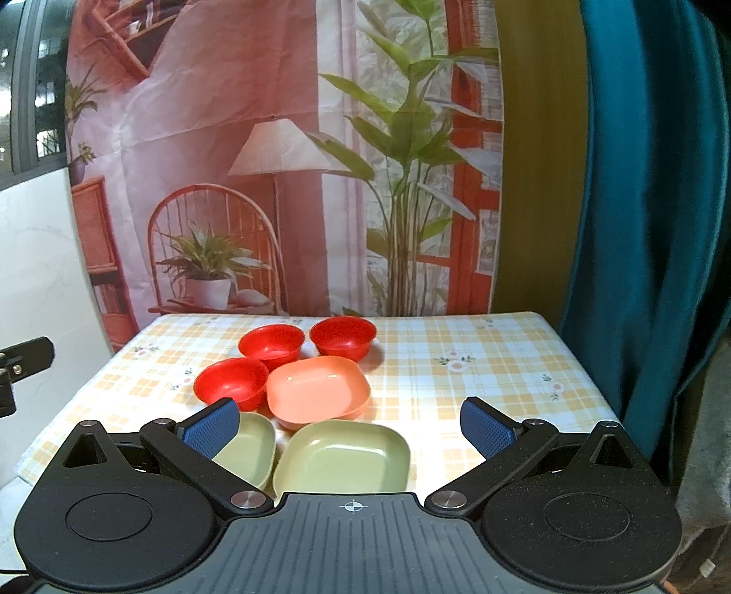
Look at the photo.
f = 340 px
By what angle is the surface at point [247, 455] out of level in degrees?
7 degrees.

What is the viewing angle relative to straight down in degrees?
66 degrees.

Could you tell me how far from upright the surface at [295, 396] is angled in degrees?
81 degrees.

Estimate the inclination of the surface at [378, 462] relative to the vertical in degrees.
83 degrees.

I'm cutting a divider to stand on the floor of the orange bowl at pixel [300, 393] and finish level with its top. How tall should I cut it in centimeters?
2.9 centimeters.

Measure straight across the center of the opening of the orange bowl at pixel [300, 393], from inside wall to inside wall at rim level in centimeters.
14.7 centimeters.

